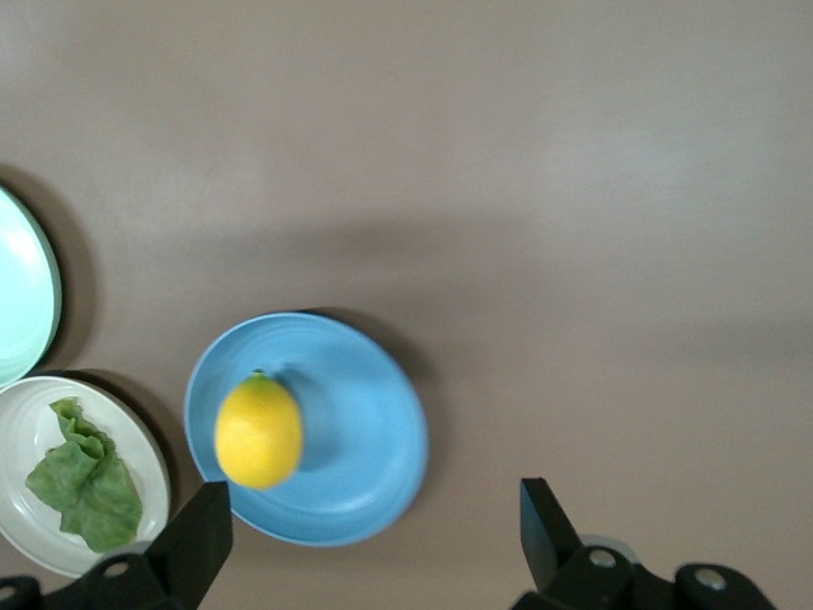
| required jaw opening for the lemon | 2.7 inches. |
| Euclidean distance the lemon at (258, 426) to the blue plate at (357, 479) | 4.0 inches. |
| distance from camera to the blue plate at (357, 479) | 15.8 inches. |
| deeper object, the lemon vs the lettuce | The lettuce. |
